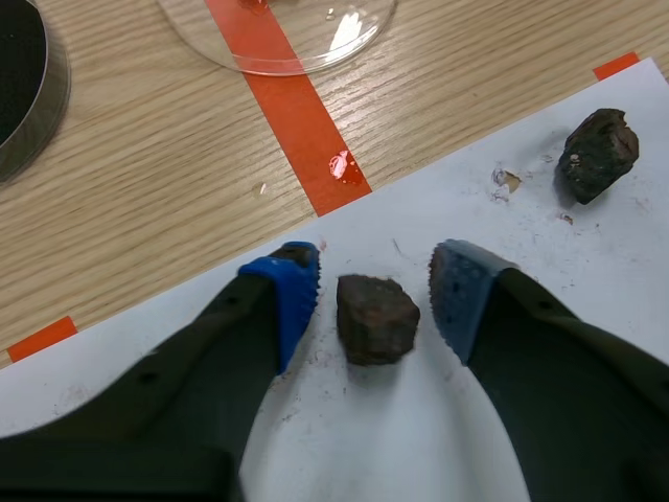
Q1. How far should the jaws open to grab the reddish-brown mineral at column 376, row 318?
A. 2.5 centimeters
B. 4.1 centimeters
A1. A

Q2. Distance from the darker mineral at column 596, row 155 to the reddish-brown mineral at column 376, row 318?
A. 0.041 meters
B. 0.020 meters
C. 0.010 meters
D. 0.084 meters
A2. D

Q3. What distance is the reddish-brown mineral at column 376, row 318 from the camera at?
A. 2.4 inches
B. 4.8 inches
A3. B

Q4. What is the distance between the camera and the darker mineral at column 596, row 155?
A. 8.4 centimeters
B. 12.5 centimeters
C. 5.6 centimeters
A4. B

